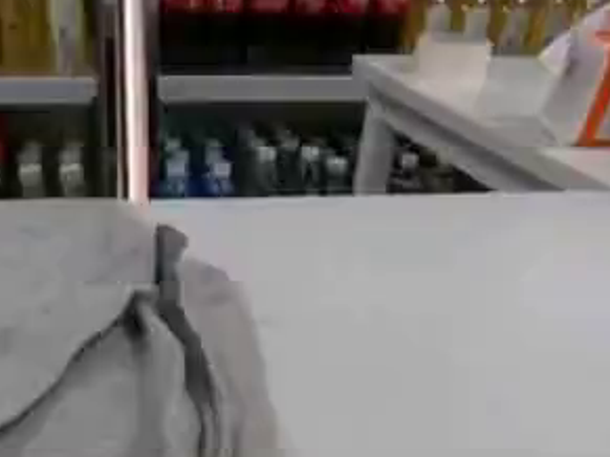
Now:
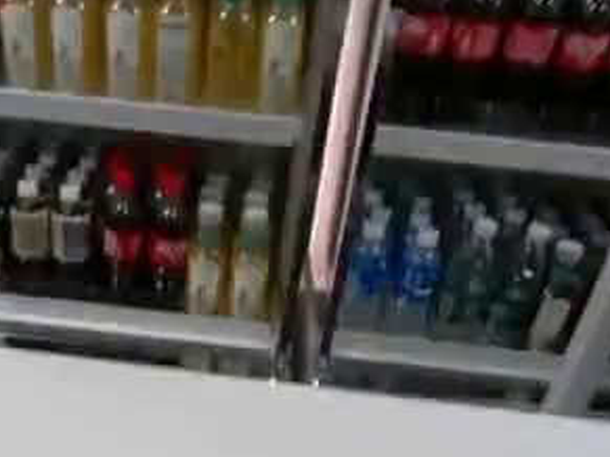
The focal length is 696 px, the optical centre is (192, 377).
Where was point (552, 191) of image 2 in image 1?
[317, 125]
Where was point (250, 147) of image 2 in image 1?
[56, 113]
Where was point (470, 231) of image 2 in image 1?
[255, 159]
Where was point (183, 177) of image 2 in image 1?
[0, 142]
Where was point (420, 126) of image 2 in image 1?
[195, 74]
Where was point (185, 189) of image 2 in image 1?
[3, 153]
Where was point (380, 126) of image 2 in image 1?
[163, 76]
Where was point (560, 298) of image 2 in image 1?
hidden
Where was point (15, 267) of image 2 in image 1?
out of view
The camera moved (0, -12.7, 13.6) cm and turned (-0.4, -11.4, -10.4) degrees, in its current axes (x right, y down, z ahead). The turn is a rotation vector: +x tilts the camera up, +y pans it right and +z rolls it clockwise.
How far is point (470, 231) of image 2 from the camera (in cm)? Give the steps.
In image 1: (255, 159)
Lens distortion: small
Without the rotation = (255, 159) rotated by (0.4, 11.4, 10.4) degrees = (440, 172)
Disparity in y = 172 - 231 = -59 px
Pixels from centre = 172 - 377 = -205 px
Depth = (focal length × move down - pixels from centre × move ahead) / disparity = (696 × (-12.7) - (-205) × 13.6) / (-59) = (-8839.2 - (-2788)) / (-59) = -6051.2 / (-59) = 102.6 cm
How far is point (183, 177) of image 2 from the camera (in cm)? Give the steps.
In image 1: (0, 142)
Lens distortion: small
Without the rotation = (0, 142) rotated by (0.4, 11.4, 10.4) degrees = (186, 126)
Disparity in y = 126 - 177 = -51 px
Pixels from centre = 126 - 377 = -251 px
Depth = (focal length × move down - pixels from centre × move ahead) / disparity = (696 × (-12.7) - (-251) × 13.6) / (-51) = (-8839.2 - (-3413.6)) / (-51) = -5425.6 / (-51) = 106.4 cm
